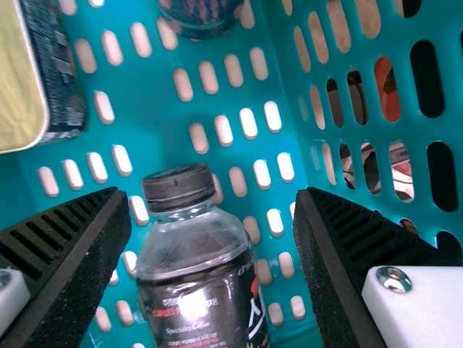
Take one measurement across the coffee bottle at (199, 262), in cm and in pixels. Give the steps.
Actual size ≈ 6.2 cm
Edges: (136, 276), (251, 251)
Size in pixels = √((251 - 136)² + (276 - 251)²) = 118 px
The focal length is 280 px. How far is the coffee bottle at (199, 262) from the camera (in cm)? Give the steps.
Distance = focal length · actual size / size in pixels = 280 · 6.2 / 118 = 14.7 cm
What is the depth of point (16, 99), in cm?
14.0
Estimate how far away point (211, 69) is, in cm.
19.2
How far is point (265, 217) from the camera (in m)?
0.209
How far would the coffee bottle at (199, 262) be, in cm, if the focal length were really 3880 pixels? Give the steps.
Distance = focal length · actual size / size in pixels = 3880 · 6.2 / 118 = 203.9 cm
